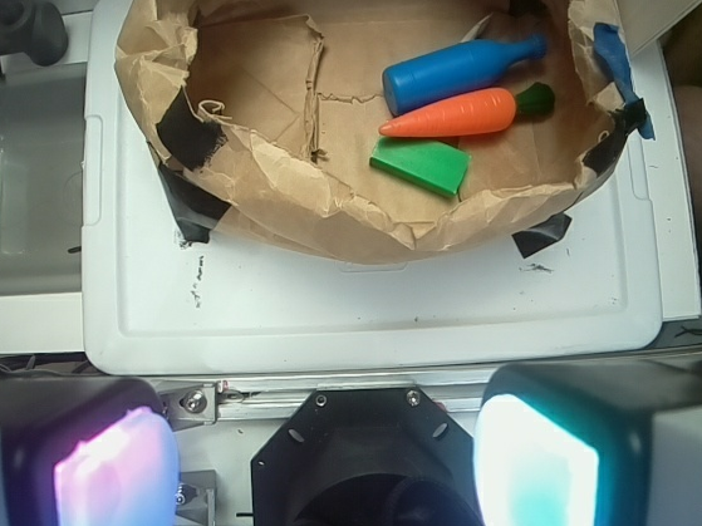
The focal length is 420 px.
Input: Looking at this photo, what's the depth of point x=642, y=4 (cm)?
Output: 28.5cm
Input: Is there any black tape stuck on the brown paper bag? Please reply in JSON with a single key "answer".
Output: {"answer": "yes"}
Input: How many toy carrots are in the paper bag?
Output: Just one
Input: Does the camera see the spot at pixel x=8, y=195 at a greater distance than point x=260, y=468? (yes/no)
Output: yes
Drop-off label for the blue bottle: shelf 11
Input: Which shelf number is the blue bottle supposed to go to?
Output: Shelf 11
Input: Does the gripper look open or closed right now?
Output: It looks open
